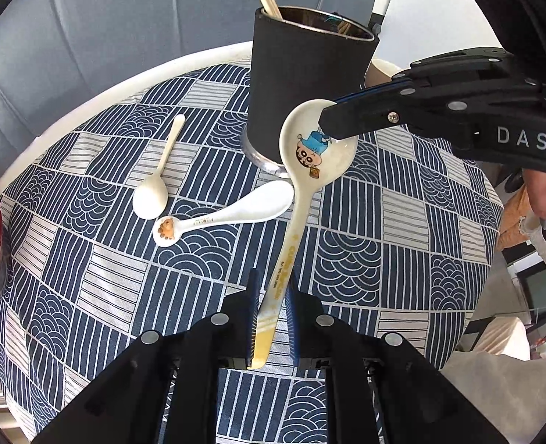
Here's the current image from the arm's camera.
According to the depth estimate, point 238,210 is 21.3cm from the camera.
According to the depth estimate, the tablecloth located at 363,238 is 22.7cm from the camera.
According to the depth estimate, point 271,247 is 21.1cm from the camera.
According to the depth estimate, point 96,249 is 18.2cm from the camera.
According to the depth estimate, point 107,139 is 24.8cm from the camera.
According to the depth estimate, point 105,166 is 22.8cm from the camera.
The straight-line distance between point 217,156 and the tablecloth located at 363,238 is 18.6cm.
